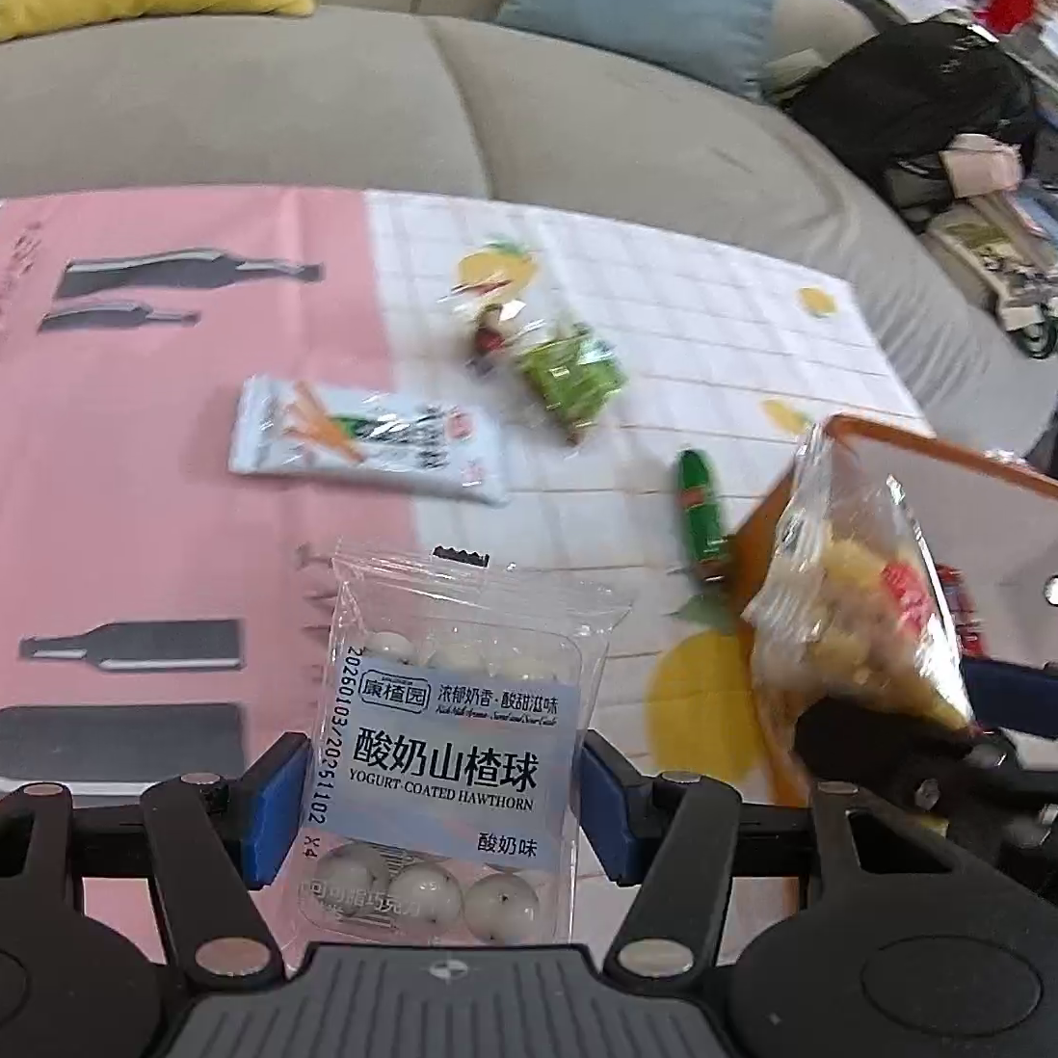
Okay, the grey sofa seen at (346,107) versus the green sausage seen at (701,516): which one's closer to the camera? green sausage
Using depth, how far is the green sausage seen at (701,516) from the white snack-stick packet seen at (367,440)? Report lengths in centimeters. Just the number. 17.9
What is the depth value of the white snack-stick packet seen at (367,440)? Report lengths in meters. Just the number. 0.351
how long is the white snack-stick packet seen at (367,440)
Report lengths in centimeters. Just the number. 13.9
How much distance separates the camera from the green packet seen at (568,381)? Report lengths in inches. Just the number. 15.0
